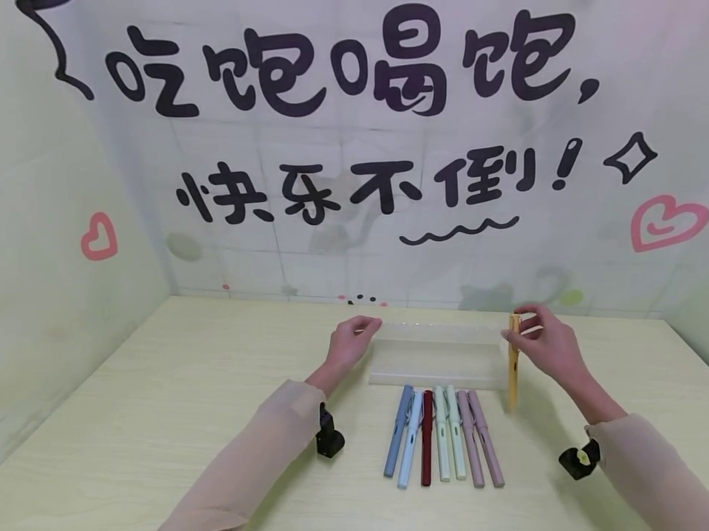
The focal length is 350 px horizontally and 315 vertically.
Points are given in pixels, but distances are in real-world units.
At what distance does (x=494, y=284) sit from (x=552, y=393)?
0.230 metres

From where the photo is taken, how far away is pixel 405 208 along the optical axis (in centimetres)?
57.1

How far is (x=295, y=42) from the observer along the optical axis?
43.9cm

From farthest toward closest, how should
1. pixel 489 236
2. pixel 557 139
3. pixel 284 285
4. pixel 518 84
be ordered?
pixel 284 285 → pixel 489 236 → pixel 557 139 → pixel 518 84

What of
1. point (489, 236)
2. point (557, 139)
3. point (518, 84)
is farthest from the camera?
point (489, 236)

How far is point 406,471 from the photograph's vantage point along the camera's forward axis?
1.402 feet

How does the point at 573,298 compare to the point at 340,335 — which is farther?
the point at 573,298

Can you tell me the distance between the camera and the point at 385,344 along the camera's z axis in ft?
2.027

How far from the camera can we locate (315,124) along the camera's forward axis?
50.2 centimetres

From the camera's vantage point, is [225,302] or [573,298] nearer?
[573,298]

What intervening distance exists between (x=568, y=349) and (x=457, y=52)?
42.5 centimetres

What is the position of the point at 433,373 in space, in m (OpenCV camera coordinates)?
(0.126, 0.189, 0.553)

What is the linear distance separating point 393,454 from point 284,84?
54.1cm

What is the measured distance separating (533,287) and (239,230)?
21.67 inches

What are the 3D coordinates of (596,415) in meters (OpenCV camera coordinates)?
(0.257, 0.177, 0.351)

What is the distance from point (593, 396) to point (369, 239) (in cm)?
40.5

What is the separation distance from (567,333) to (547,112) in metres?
0.335

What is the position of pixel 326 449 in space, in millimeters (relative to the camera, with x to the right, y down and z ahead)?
(-32, 243, 431)

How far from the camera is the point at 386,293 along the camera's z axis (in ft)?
2.293

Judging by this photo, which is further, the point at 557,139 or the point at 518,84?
the point at 557,139

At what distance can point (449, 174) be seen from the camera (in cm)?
52.4

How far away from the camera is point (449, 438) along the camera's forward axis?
0.458 meters

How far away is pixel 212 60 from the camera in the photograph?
1.526ft
